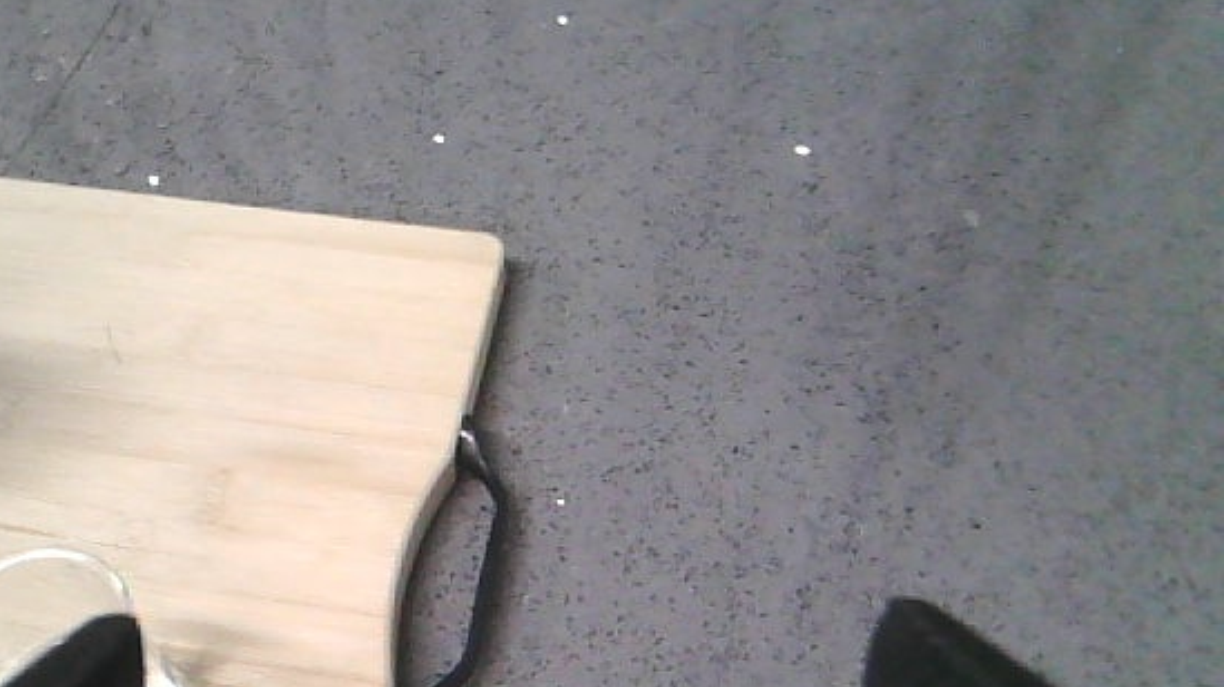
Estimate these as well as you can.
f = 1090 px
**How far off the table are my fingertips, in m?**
I'd estimate 0.191 m.

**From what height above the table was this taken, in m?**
It's 0.303 m up.

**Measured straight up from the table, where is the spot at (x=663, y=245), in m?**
Its height is 0.000 m.

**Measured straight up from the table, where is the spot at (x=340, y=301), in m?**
Its height is 0.017 m.

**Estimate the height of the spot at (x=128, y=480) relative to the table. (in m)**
Its height is 0.016 m.

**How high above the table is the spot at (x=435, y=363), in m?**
Its height is 0.017 m.

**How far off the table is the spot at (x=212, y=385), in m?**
It's 0.016 m up.

